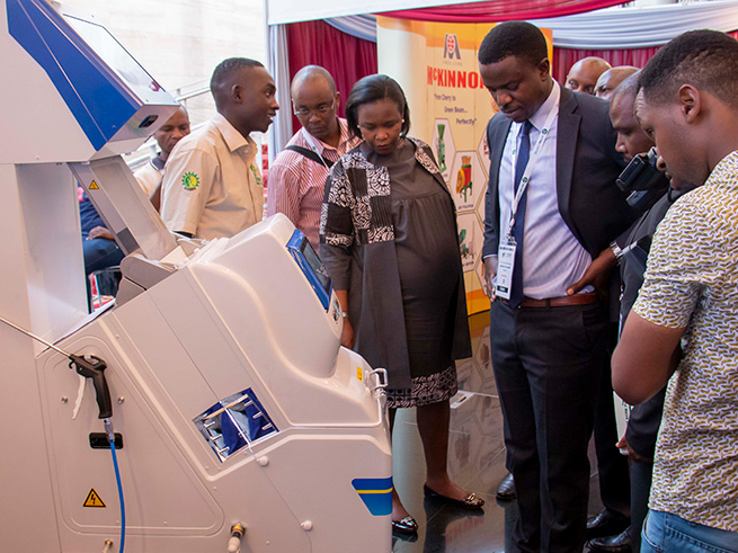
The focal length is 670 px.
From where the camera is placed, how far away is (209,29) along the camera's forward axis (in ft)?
17.2

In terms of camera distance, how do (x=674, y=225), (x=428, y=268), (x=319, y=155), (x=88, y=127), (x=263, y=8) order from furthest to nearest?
(x=263, y=8)
(x=319, y=155)
(x=428, y=268)
(x=88, y=127)
(x=674, y=225)

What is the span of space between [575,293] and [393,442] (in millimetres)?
1542

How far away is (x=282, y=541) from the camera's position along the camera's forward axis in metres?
1.39

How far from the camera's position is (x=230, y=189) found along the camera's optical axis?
2.31 metres

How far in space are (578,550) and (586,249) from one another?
0.85 m

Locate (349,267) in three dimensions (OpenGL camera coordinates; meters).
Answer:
(-0.06, 0.03, -2.24)

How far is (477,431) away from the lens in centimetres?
320

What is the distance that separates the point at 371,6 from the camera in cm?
334

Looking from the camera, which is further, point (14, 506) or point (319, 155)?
point (319, 155)

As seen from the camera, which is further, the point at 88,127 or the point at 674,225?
the point at 88,127

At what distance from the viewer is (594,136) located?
179 centimetres

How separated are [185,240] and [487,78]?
90 cm

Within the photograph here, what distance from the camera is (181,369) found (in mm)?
1320

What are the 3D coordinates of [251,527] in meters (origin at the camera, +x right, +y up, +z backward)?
(-0.24, -0.52, -1.38)

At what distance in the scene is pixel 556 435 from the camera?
1857mm

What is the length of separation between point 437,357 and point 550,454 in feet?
1.72

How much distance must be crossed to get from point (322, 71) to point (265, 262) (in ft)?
5.34

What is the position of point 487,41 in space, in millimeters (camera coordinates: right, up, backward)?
(313, 626, -1804)

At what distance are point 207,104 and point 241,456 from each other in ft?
15.3

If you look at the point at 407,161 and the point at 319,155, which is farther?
the point at 319,155

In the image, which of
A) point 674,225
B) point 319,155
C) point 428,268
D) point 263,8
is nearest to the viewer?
point 674,225

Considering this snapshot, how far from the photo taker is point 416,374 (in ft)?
7.40
